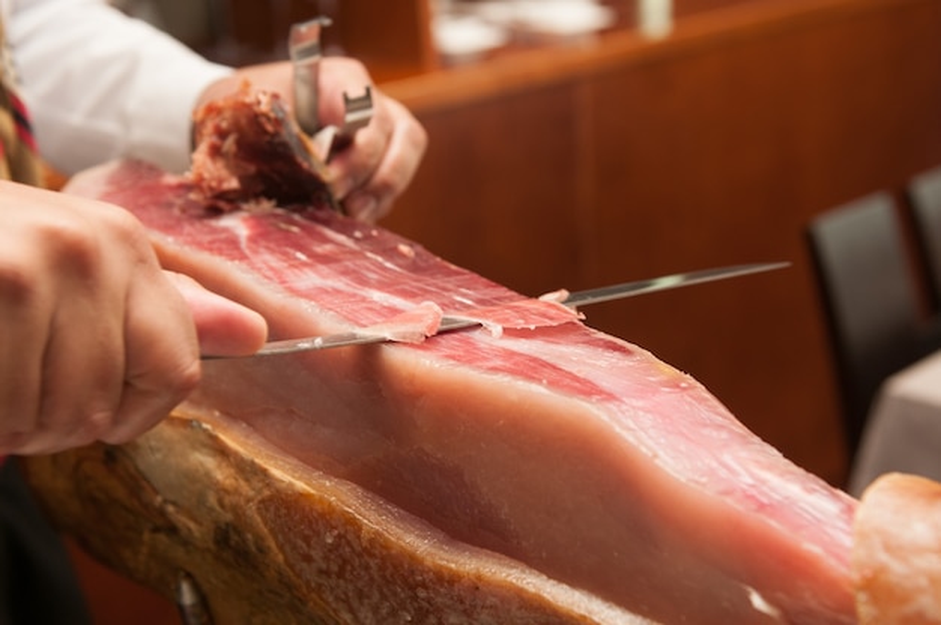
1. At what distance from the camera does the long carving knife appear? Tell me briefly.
Roughly 80.6 cm.
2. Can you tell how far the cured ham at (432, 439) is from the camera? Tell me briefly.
76.0 cm, roughly.
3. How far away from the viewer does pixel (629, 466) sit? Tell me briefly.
Close to 69.4 cm.
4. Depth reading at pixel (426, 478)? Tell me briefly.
Estimated at 76.7 cm.
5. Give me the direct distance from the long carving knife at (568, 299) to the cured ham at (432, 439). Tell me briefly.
Around 9.8 cm, point to point.
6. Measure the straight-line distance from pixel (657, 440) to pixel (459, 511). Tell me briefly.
Around 10.8 cm.
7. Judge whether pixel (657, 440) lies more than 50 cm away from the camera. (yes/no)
yes
